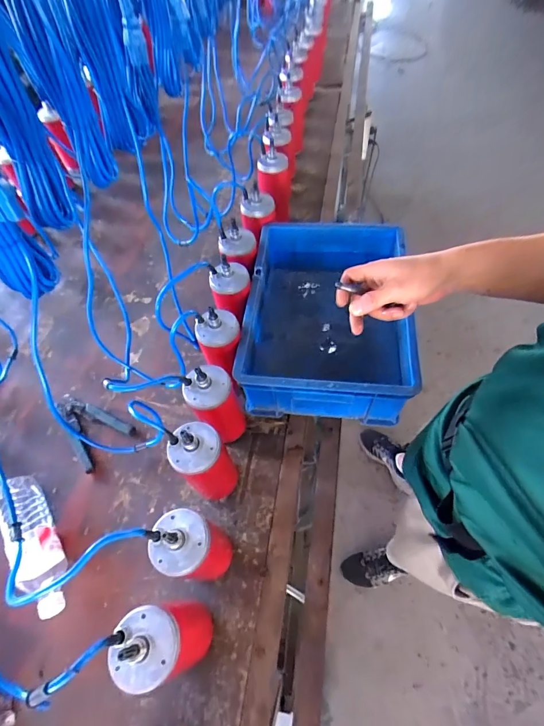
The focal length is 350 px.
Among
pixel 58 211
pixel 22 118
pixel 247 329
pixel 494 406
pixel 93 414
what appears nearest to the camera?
pixel 494 406

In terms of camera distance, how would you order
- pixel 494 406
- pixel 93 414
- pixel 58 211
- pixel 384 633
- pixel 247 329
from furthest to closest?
pixel 384 633 → pixel 93 414 → pixel 247 329 → pixel 58 211 → pixel 494 406

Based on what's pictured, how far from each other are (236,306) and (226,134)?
1.20 meters

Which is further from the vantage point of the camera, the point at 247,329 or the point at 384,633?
the point at 384,633

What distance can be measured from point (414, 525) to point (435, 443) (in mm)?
161

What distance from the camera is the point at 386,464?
4.287ft

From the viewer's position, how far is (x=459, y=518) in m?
0.40

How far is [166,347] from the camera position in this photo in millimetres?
805

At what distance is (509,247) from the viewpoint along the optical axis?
428 mm

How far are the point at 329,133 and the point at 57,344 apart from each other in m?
1.10

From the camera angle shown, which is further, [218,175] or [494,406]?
[218,175]

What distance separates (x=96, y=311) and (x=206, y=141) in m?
0.60

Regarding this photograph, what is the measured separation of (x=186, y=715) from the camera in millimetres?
471

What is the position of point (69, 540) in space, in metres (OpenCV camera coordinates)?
(-0.337, 0.296, 0.589)

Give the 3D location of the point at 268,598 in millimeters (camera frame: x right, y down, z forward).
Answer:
(-6, 353, 530)

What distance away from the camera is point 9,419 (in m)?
0.72

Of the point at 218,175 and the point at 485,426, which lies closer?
the point at 485,426

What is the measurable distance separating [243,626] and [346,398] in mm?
369

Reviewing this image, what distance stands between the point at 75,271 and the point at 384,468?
1230mm

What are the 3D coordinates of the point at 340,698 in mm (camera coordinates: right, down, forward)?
(197, 968, 1022)

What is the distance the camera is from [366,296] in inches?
18.95

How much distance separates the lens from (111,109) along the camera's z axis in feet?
1.98

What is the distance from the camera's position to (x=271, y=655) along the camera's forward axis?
491 millimetres
